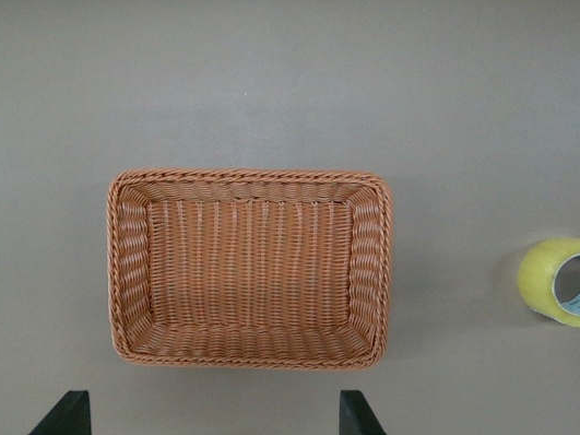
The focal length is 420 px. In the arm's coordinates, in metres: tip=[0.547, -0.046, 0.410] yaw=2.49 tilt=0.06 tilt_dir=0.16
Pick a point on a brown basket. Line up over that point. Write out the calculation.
Brown basket: at (240, 267)
Spot straight below the gripper: (248, 245)
Offset right in the picture ~ -0.010 m
Offset up in the picture ~ -0.029 m
Picture right, in the arm's axes = (cos(yaw), sin(yaw)) = (cos(2.49), sin(2.49)) = (-0.795, 0.606)
Picture up, in the arm's axes = (-sin(yaw), cos(yaw)) = (-0.606, -0.795)
Move = offset right * picture right + offset up * picture up = -0.010 * (-0.795, 0.606) + (-0.029) * (-0.606, -0.795) = (0.026, 0.017) m
Target = tip + move = (0.547, -0.046) + (0.026, 0.017) = (0.573, -0.029) m
Distance to move = sqrt(0.026**2 + 0.017**2) = 0.031 m
Lined up to begin with (within 0.02 m)? 0.031 >= 0.02, so no
